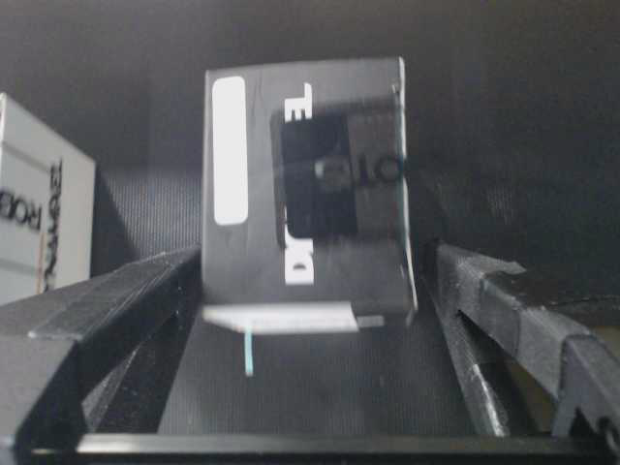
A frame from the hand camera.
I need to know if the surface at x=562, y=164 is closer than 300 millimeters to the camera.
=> Yes
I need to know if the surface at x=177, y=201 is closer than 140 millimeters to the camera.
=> No
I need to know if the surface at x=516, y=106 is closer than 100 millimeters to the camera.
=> No
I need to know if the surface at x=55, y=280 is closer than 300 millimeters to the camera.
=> Yes
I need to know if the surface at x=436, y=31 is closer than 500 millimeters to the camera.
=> Yes
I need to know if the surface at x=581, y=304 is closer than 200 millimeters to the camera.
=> Yes
